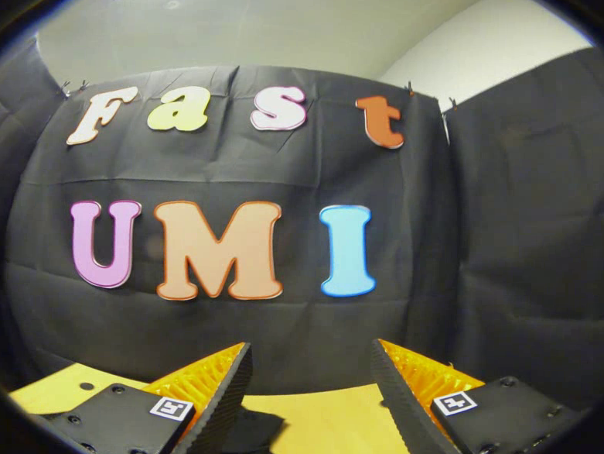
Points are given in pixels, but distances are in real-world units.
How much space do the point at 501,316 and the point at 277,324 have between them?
0.772 meters

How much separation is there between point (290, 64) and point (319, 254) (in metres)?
2.598

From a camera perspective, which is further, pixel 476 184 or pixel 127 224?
pixel 476 184

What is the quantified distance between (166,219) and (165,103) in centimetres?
50.9

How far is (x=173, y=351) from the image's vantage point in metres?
0.563

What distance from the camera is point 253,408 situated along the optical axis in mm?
491

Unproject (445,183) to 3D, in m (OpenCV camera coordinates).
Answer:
(0.562, -0.209, 0.886)

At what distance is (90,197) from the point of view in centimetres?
60.4

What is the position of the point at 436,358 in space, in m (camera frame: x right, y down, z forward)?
(0.485, 0.514, 0.700)

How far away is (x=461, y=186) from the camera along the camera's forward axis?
3.105 feet

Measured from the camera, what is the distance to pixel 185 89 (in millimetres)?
755

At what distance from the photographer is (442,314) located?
745mm

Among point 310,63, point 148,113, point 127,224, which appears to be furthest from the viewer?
point 310,63

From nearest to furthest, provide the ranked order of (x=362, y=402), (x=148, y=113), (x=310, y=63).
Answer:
1. (x=362, y=402)
2. (x=148, y=113)
3. (x=310, y=63)

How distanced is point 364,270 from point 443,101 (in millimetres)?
1241

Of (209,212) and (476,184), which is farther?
(476,184)

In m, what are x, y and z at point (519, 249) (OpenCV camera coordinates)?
(0.753, 0.064, 0.643)

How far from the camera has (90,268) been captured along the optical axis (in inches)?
22.16

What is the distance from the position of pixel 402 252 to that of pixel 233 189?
555 millimetres

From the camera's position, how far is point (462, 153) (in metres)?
0.969

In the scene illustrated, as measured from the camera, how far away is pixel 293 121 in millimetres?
808

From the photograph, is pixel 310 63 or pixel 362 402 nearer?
pixel 362 402

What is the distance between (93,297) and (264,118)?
86.1 cm
